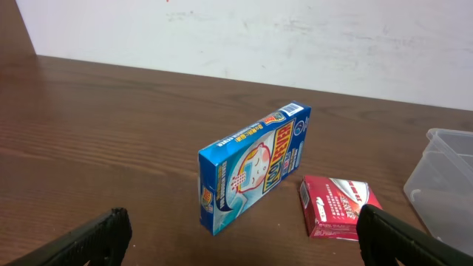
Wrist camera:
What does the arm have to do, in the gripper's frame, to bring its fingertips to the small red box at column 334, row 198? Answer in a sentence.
It's 11.1cm to the right, 11.7cm down and 14.5cm forward in the gripper's frame.
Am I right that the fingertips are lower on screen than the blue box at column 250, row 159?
Yes.
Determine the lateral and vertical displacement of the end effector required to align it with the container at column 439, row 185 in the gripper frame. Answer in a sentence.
To center the container at column 439, row 185 on the tool axis, the gripper moves 23.5cm to the right and 10.4cm down.
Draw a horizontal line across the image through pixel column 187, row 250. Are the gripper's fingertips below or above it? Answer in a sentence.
The gripper's fingertips appear above pixel column 187, row 250 in the image.
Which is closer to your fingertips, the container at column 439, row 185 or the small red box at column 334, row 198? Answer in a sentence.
Closest is the small red box.
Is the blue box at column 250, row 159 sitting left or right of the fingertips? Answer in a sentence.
That's right.
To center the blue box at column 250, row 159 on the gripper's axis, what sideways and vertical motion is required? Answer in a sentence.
To center the blue box at column 250, row 159 on the tool axis, the gripper moves 1.3cm to the right and 6.3cm down.
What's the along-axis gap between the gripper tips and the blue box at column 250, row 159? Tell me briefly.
14.2cm or so.
